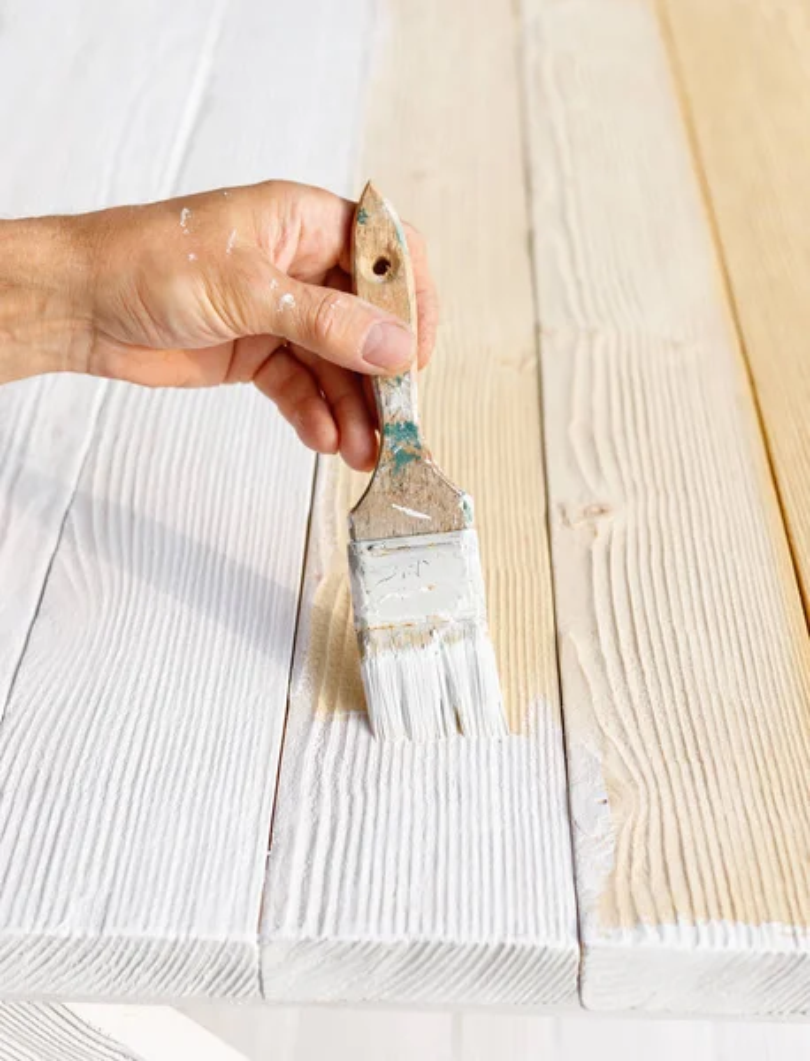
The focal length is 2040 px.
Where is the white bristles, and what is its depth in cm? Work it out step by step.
Position in the image: (425, 637)
Edge pixels: (405, 538), (446, 736)
Span in the image = √((446 - 405)² + (736 - 538)²) = 202 px
True span ≈ 7.1 cm
Depth = focal length · true span / span in the image = 2040 · 7.1 / 202 = 71.7 cm
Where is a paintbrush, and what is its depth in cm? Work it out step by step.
Position in the image: (412, 545)
Edge pixels: (370, 184), (439, 736)
Span in the image = √((439 - 370)² + (736 - 184)²) = 556 px
True span ≈ 19.4 cm
Depth = focal length · true span / span in the image = 2040 · 19.4 / 556 = 71.2 cm
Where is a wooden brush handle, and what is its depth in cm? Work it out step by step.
Position in the image: (402, 439)
Edge pixels: (370, 184), (409, 534)
Span in the image = √((409 - 370)² + (534 - 184)²) = 352 px
True span ≈ 12.4 cm
Depth = focal length · true span / span in the image = 2040 · 12.4 / 352 = 71.9 cm
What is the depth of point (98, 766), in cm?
71.8
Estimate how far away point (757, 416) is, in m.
0.872
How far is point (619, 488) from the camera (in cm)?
83.4
